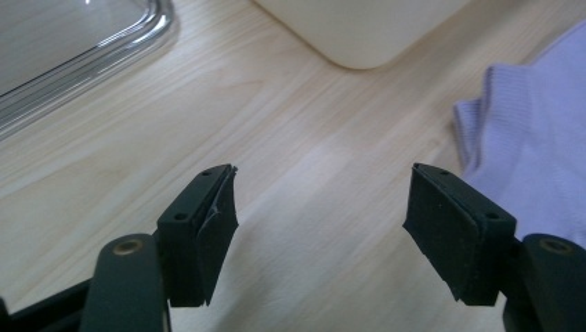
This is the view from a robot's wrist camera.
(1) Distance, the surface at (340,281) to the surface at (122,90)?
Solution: 14.7 cm
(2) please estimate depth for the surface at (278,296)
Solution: 11.6 cm
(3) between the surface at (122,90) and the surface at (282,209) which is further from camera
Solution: The surface at (122,90)
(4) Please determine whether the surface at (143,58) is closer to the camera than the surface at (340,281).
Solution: No
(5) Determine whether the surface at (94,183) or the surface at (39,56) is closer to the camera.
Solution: The surface at (94,183)
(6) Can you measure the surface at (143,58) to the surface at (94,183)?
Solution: 7.8 cm
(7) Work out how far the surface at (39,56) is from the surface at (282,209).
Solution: 16.3 cm
